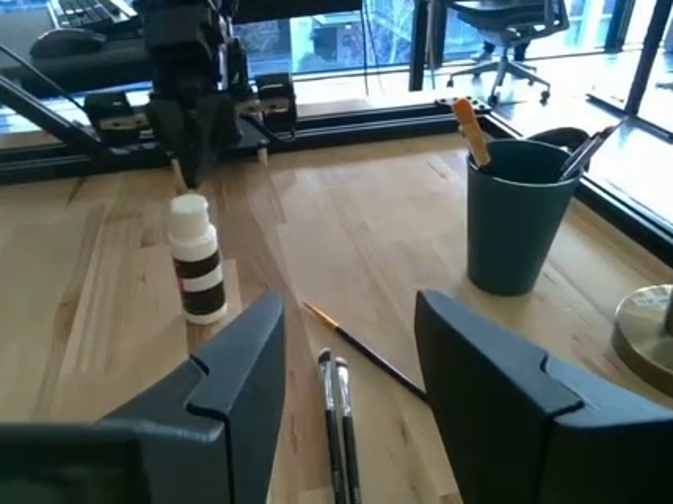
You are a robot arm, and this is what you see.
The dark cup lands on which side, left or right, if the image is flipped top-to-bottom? right
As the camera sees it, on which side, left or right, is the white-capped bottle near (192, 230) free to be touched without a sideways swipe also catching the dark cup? left
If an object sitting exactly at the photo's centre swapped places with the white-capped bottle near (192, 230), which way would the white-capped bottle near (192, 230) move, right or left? right
